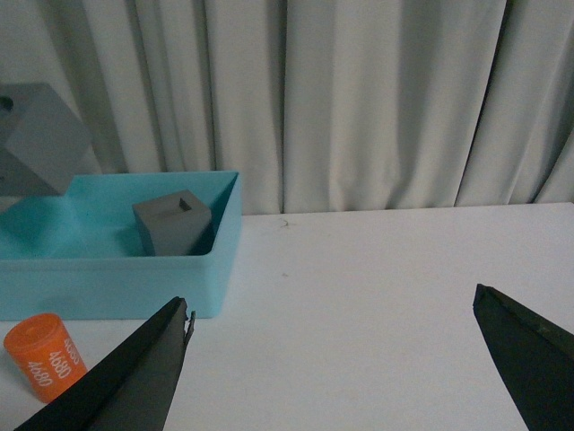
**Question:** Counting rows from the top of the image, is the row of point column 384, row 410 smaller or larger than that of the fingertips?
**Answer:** larger

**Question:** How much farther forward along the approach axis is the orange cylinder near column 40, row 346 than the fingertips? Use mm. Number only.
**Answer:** 141

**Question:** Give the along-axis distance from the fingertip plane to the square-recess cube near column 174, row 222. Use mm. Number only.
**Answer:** 337

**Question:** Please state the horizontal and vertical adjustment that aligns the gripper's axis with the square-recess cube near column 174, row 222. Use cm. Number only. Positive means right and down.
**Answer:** -16.1, 17.3

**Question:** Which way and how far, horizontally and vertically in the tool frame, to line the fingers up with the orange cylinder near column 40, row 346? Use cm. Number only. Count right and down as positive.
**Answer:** -23.0, 18.7

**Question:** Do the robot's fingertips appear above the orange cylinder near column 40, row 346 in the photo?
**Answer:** yes

